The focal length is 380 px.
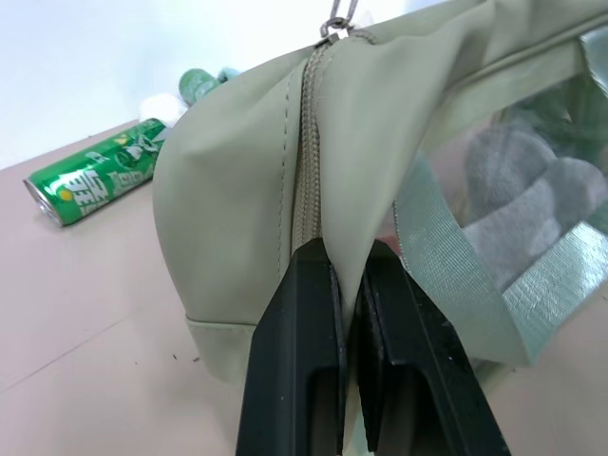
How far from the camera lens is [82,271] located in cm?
29.7

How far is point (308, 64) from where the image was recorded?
0.102 meters

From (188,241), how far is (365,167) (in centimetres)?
6.8

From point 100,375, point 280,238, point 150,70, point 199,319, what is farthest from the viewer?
point 150,70

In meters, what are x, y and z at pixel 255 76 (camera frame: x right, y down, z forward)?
(-0.015, -0.046, 0.114)

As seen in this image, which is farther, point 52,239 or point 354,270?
point 52,239

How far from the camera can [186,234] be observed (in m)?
0.120

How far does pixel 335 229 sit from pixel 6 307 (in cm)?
30.9

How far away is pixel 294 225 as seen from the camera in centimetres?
10.4

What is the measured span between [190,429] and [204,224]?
0.415 feet

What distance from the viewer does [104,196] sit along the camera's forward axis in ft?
1.170

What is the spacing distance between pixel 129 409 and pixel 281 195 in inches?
6.60

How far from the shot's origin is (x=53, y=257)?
1.040 feet

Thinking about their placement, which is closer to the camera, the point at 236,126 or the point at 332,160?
the point at 332,160

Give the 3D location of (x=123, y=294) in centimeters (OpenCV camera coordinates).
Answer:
(-13.0, 4.8, 27.0)

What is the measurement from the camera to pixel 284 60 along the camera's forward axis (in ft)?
0.374

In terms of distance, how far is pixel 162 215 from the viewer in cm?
12.0

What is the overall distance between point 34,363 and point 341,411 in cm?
24.8

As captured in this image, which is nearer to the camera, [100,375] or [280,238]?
[280,238]

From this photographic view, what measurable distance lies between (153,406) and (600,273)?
0.787ft

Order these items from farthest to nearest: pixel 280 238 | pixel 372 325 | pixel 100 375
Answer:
pixel 100 375 > pixel 280 238 > pixel 372 325

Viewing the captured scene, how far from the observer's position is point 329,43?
0.112 metres

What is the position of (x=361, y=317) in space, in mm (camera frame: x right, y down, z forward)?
(10, 16, 68)
